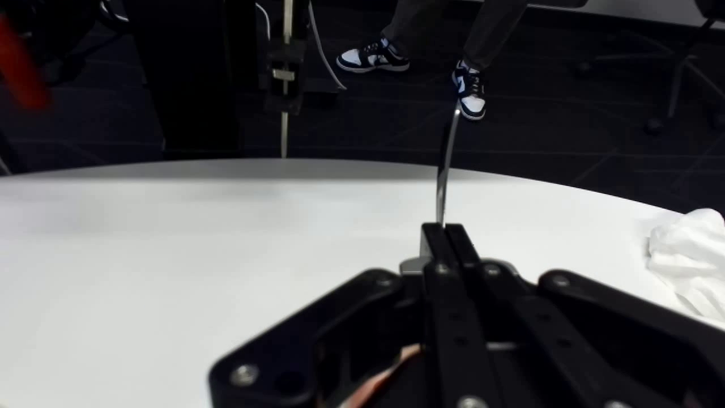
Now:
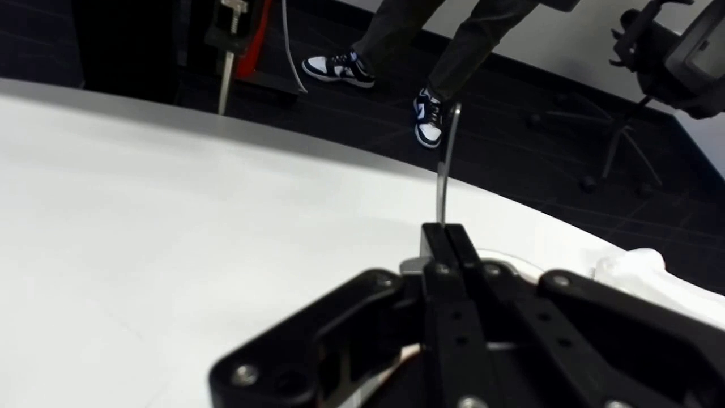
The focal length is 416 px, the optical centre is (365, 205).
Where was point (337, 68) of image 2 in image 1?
[371, 57]
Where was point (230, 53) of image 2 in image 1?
[285, 113]
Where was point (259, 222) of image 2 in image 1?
[330, 247]
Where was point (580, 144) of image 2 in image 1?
[639, 85]
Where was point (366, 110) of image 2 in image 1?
[405, 94]
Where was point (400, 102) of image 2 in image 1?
[438, 78]
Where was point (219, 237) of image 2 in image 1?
[300, 266]
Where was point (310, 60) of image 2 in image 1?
[344, 55]
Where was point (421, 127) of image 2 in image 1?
[464, 100]
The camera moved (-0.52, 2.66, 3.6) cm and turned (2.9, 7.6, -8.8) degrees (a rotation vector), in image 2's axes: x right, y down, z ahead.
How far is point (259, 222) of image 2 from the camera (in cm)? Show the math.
Same point in image 1: (330, 247)
Lens distortion: small
Corrected for the turn = (330, 247) rotated by (-2.9, -7.6, 8.8) degrees = (265, 259)
Shift in y = 259 − 222 = 37 px
Pixels from centre = 259 − 205 = 54 px
Depth = (focal length × move down − pixels from centre × move ahead) / shift = (416 × 2.66 − 54 × 3.6) / 37 = (1106.56 − 194.4) / 37 = 912.16 / 37 = 24.7 cm
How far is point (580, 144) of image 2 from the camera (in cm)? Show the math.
Same point in image 1: (639, 85)
Lens distortion: small
Corrected for the turn = (639, 85) rotated by (-2.9, -7.6, 8.8) degrees = (576, 151)
Shift in y = 151 − 144 = 7 px, too small to triangulate
Depth by eye ≈ 209.5 cm
